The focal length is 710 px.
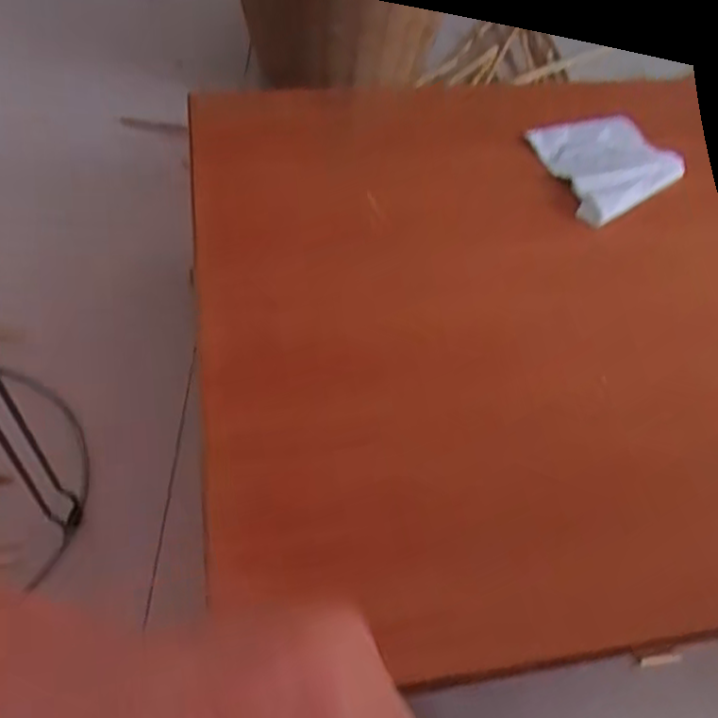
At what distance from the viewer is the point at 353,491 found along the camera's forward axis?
0.531m

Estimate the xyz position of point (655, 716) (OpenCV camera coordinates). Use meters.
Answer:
(0.278, 0.335, 0.661)

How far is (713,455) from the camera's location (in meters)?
0.596

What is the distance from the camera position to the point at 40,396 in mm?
855

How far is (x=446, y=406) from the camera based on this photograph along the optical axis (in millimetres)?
538

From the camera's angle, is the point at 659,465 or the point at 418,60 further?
the point at 418,60

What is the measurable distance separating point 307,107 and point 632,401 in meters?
0.536

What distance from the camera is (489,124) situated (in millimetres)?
826

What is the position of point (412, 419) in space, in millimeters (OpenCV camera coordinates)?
(41, 46, 533)

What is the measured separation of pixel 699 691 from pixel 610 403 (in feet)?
0.991

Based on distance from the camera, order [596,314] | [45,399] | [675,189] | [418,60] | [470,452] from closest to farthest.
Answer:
1. [470,452]
2. [596,314]
3. [675,189]
4. [45,399]
5. [418,60]

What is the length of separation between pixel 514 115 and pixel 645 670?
0.610m

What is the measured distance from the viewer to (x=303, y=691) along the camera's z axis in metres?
0.139

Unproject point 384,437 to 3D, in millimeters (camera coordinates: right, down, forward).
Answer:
(19, 59, 530)

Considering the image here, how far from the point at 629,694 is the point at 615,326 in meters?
0.349

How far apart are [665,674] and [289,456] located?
1.444 feet

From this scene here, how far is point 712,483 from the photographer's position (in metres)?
0.581

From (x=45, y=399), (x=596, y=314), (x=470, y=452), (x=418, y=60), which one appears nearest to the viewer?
(x=470, y=452)

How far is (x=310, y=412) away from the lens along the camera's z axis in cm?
53.2

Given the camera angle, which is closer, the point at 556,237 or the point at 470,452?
the point at 470,452

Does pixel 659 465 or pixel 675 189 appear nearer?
pixel 659 465

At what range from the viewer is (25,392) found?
84.7 cm

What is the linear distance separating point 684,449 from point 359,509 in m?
0.285
